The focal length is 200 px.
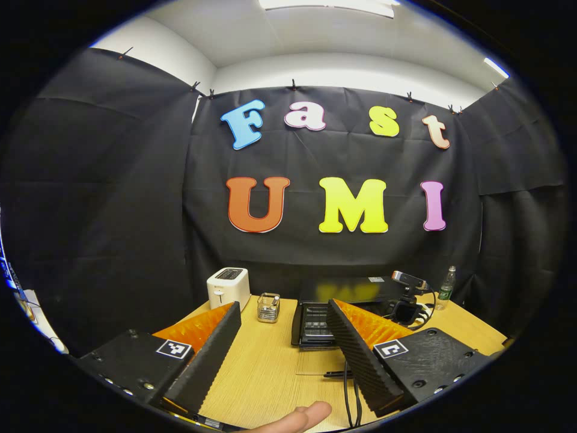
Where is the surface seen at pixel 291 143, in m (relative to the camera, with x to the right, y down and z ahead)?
(0.014, -0.406, 0.879)

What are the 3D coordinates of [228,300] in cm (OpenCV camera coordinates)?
(-19.9, 31.7, 56.3)

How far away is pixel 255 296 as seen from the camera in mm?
764

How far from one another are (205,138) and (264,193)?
482 mm

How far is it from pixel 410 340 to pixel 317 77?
139.0cm

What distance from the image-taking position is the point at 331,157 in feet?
2.847

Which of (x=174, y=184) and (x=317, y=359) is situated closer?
(x=317, y=359)

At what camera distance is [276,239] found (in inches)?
32.96

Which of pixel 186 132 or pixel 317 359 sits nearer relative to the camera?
pixel 317 359

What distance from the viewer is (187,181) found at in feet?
2.814

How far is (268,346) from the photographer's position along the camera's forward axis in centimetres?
41.7

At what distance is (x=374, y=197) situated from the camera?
819 millimetres

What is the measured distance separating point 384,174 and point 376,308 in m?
0.712

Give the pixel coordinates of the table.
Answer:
(265,373)

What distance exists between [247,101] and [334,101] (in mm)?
493

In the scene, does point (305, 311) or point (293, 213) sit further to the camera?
point (293, 213)

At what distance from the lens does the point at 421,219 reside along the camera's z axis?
763 mm

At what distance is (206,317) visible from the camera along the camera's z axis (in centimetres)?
10.7
